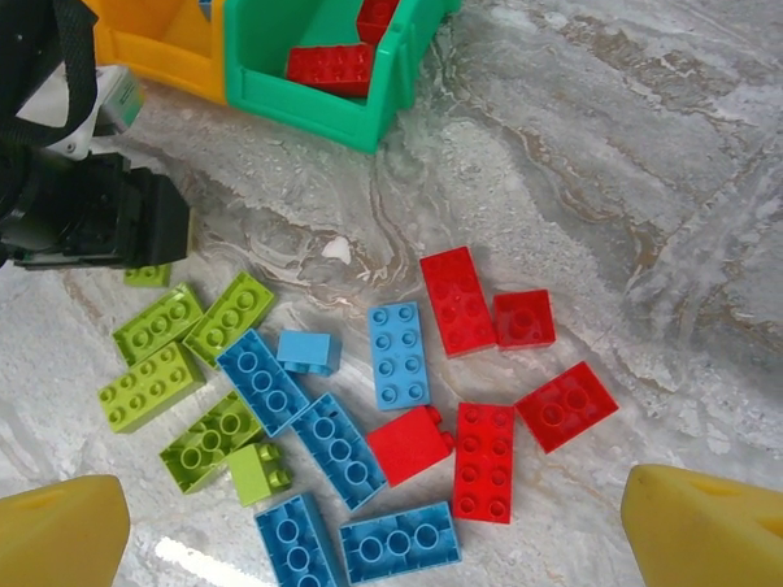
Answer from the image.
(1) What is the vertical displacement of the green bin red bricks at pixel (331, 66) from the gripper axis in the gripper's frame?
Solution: Should be 71 mm up.
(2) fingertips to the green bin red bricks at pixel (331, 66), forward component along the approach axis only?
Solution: About 336 mm along the axis.
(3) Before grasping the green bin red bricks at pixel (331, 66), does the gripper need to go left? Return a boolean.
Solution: true
